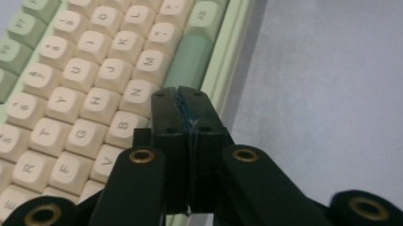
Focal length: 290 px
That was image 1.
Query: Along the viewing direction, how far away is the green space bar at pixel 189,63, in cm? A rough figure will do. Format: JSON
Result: {"value_cm": 15}
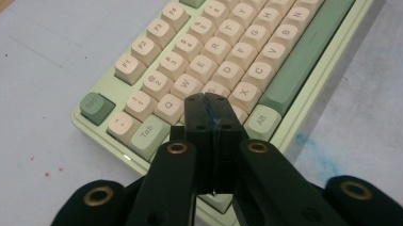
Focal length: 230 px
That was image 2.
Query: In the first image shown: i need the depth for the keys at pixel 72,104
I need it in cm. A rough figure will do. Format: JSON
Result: {"value_cm": 15}
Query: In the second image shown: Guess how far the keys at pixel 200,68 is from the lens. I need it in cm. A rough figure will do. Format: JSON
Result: {"value_cm": 16}
